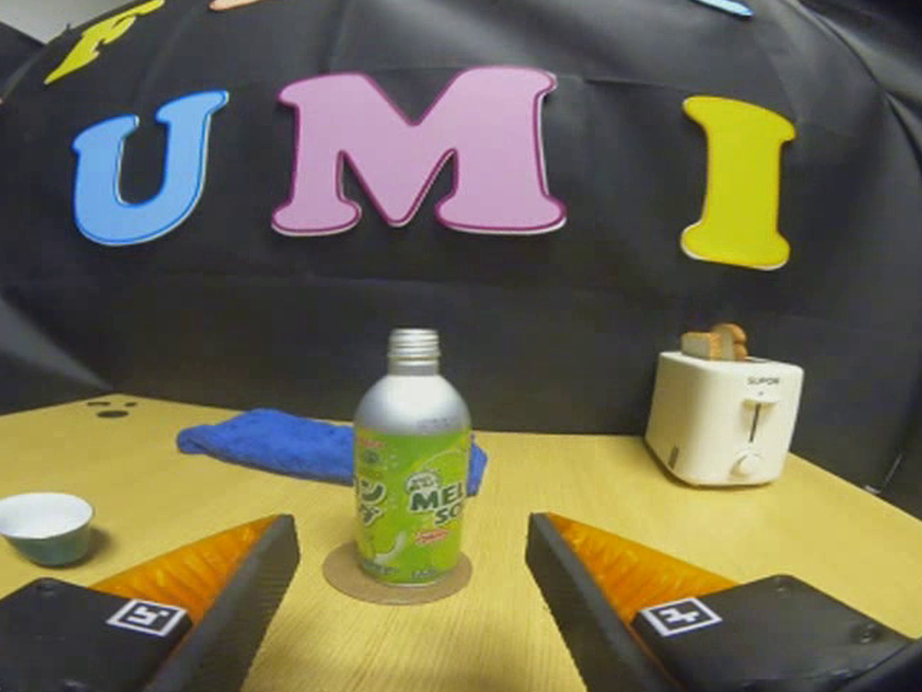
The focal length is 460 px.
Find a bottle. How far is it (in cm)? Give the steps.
Pixel: (414, 433)
Edges: (355, 457), (470, 457)
Apparent size = 470 - 355 = 115 px
Physical size ~ 6.3 cm
Distance from the camera = focal length * physical size / apparent size = 460 * 6.3 / 115 = 25.2 cm
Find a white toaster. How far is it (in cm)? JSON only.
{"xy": [728, 400], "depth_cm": 37.2}
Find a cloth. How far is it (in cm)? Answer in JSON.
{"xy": [267, 440], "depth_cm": 49.7}
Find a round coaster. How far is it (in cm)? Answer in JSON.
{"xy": [343, 573], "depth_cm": 27.1}
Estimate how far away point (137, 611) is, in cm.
6.9
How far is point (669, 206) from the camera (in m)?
0.484
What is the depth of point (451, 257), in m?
0.549
